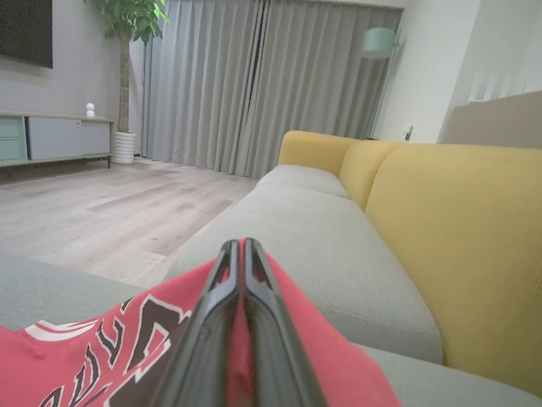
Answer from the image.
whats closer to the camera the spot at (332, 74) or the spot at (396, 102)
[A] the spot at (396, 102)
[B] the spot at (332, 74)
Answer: A
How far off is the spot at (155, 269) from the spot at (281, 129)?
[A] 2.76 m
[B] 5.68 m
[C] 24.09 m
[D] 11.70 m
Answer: A
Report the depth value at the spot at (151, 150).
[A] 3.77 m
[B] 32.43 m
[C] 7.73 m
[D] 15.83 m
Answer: A
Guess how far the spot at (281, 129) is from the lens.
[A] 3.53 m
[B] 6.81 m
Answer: A
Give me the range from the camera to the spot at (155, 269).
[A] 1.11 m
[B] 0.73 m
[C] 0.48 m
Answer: A
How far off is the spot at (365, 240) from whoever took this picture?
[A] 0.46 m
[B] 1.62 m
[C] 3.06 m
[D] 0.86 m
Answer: D
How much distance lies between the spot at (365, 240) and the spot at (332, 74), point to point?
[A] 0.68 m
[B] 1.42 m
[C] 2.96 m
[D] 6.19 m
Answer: C
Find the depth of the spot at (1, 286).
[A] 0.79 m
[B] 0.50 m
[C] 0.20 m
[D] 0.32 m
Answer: D
